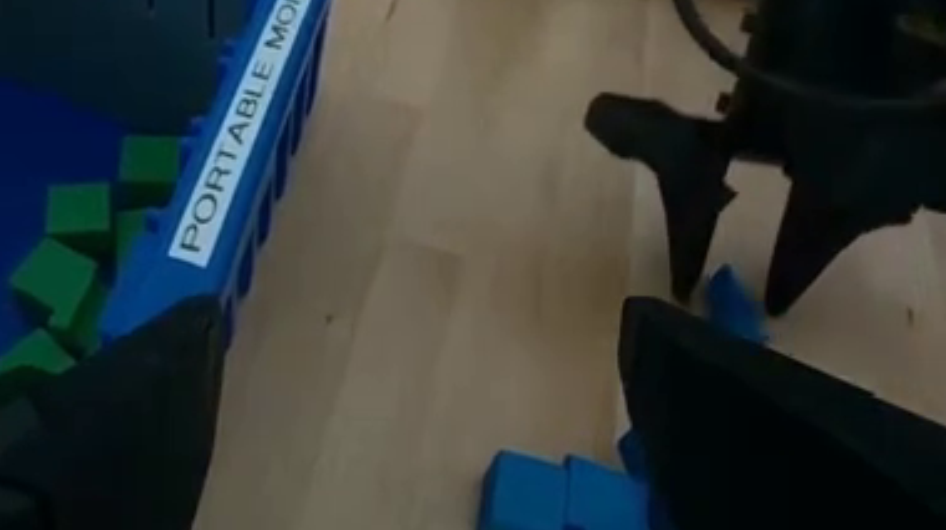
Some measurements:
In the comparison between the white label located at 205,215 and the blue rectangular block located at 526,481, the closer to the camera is the white label.
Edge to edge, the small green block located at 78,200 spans 30 mm.
